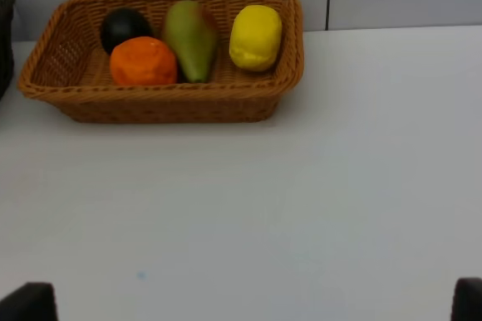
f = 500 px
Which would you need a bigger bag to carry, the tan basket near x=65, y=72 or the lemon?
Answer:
The tan basket
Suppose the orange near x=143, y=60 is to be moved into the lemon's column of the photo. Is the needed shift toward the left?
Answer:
No
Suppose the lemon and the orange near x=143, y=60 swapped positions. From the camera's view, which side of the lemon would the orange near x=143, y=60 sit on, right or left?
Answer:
Right
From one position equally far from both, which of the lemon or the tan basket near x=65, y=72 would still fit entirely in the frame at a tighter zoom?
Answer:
The lemon
